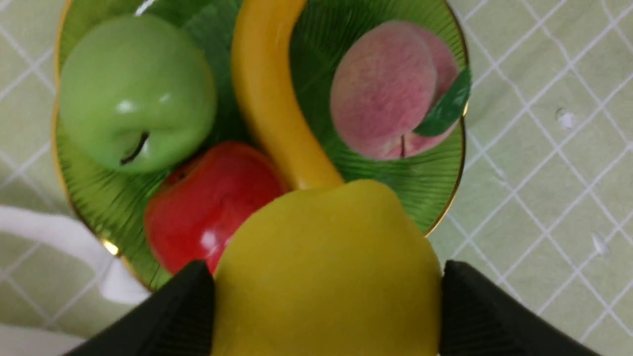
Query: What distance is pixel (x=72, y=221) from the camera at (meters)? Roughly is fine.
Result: 0.27 meters
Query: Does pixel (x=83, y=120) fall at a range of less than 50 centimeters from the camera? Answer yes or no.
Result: yes
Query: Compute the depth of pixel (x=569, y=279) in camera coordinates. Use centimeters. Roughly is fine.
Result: 34 centimeters
